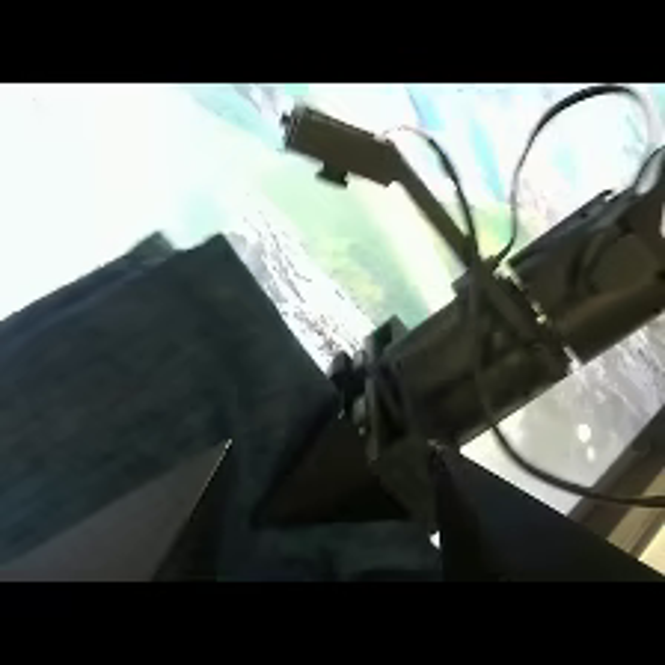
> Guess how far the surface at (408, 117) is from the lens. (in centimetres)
46.8 cm.
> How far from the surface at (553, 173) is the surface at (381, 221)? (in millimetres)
174 mm.
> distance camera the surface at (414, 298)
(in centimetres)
44.4 cm.
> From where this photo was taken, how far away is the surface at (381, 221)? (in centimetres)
44.1 cm.
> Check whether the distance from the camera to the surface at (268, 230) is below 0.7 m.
Yep.
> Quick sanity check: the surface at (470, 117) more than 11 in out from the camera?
Yep.
